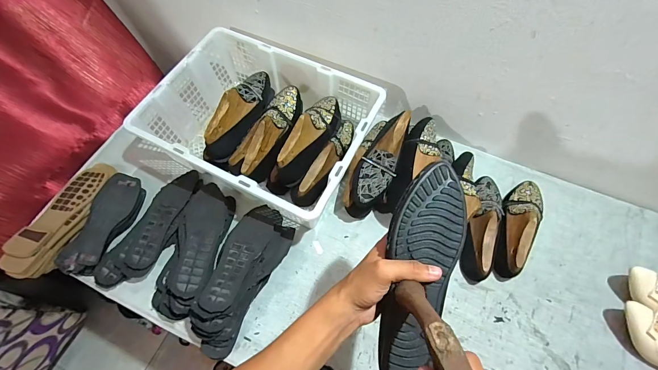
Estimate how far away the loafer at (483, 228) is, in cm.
70.3
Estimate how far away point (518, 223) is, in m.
0.662
